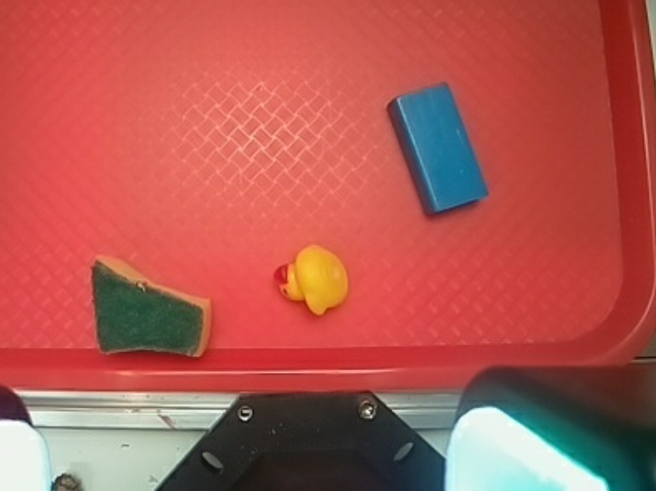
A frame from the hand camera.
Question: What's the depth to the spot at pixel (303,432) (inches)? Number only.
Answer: 10.5

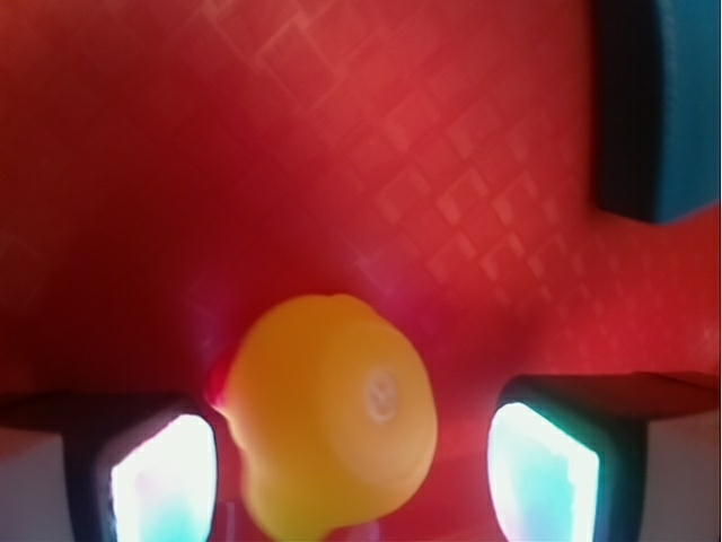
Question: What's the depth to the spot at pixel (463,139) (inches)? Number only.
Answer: 2.8

